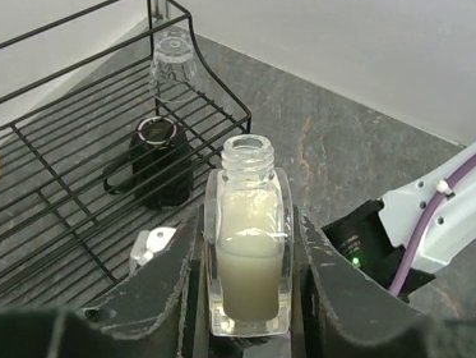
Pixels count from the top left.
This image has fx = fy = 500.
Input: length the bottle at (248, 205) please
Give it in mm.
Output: approximately 47 millimetres
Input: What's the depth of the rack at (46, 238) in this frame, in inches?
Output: approximately 25.4 inches
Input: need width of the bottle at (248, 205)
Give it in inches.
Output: approximately 0.8 inches
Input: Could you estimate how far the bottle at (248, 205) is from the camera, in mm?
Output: approximately 114 millimetres
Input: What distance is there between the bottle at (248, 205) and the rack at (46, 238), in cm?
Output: approximately 60.6 centimetres
